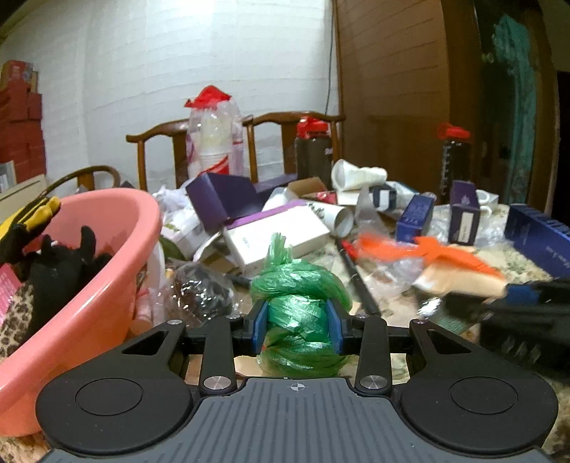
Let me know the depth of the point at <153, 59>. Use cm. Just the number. 93.8
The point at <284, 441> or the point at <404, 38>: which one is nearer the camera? point at <284, 441>
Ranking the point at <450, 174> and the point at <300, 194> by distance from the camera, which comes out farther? point at <450, 174>
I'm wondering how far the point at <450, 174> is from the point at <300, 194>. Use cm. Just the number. 34.2
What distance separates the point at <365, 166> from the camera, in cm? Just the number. 122.6
